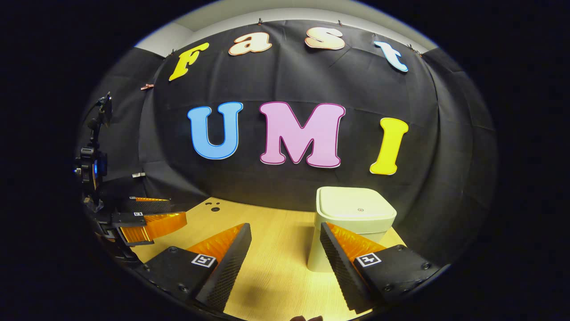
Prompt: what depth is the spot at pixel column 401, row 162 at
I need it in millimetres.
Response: 536 mm

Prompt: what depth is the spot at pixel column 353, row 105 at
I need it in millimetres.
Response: 498 mm

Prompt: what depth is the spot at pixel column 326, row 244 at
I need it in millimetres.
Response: 112 mm

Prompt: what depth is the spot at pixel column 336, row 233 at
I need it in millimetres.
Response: 113 mm

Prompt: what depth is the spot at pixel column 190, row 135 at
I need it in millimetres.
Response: 626 mm

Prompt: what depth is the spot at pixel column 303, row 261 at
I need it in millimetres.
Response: 402 mm

